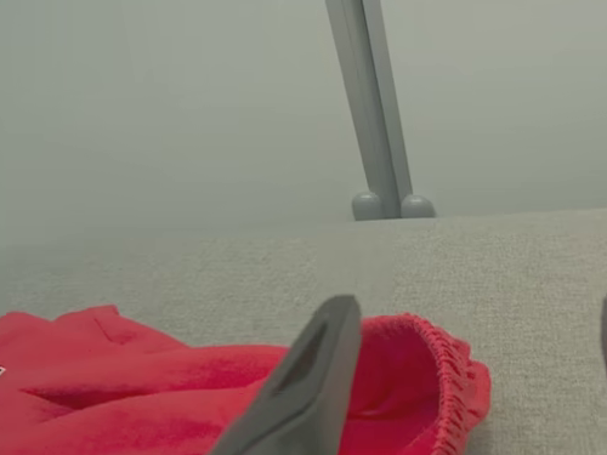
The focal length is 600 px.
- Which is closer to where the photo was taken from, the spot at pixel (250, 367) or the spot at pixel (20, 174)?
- The spot at pixel (250, 367).
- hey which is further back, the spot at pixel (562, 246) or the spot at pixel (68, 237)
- The spot at pixel (68, 237).
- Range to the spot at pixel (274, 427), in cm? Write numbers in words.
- Eight centimetres.
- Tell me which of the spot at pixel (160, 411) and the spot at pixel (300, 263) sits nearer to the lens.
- The spot at pixel (160, 411).
